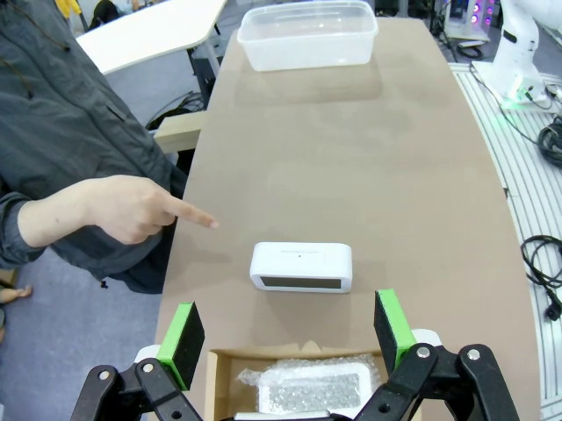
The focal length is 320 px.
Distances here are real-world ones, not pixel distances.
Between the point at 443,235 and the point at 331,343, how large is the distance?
0.797ft

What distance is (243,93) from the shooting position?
71.0 centimetres

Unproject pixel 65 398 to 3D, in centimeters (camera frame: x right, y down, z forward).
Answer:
(-121.0, 101.8, 125.6)

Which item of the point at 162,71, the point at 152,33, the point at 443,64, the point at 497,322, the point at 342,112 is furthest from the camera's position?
the point at 162,71

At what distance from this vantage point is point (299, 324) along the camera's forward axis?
435mm

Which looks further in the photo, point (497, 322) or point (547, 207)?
point (547, 207)

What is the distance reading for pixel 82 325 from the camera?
147.6cm

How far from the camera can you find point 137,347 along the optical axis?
138.3cm

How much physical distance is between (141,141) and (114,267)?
0.28 meters

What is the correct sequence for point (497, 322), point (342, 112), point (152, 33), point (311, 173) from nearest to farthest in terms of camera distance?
point (497, 322) → point (311, 173) → point (342, 112) → point (152, 33)

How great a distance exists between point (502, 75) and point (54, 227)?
43.91 inches

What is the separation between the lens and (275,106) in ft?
2.19

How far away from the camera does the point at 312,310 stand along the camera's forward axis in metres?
0.44

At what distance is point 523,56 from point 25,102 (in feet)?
3.76

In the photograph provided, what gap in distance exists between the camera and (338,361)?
342 millimetres

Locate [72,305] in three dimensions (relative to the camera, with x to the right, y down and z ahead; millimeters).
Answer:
(-1249, 535, 1547)

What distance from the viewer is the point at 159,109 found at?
87.48 inches

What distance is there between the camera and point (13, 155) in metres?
0.38

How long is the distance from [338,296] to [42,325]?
78.33 inches

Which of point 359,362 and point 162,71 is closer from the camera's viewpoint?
point 359,362

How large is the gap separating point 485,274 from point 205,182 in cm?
51.4

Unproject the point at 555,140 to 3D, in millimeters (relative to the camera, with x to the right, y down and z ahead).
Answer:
(762, -209, 641)
